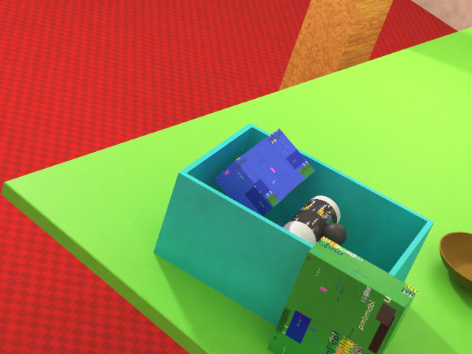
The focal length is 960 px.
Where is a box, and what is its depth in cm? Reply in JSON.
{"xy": [265, 173], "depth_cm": 161.0}
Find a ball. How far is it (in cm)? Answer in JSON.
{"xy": [335, 233], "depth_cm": 159.8}
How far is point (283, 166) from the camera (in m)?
1.658
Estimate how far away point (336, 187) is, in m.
1.728
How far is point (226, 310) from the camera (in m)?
1.579
